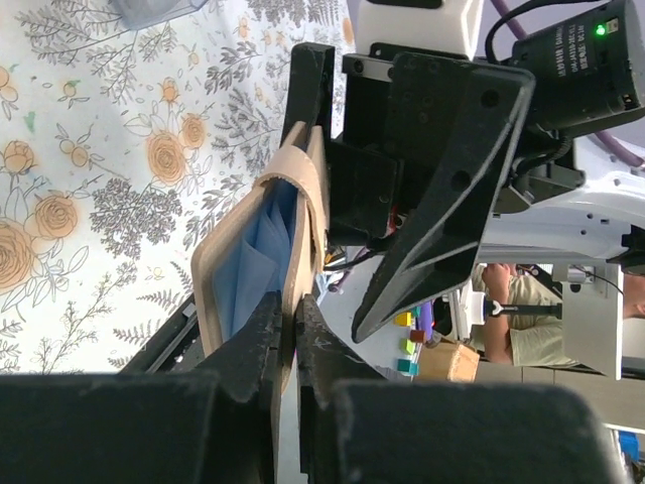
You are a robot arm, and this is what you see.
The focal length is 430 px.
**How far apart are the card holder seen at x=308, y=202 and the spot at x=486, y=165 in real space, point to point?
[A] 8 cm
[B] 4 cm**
A

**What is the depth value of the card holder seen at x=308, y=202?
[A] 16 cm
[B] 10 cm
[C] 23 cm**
A

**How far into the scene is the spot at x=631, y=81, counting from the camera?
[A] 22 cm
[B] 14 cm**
A

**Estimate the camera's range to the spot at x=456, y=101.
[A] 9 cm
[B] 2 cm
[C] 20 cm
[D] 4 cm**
C

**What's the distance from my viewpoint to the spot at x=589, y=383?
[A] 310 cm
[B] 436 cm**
B

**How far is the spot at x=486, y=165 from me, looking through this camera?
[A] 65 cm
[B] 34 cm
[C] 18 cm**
C

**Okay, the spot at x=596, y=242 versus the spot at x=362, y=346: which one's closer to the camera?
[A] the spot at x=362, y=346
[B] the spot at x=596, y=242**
B

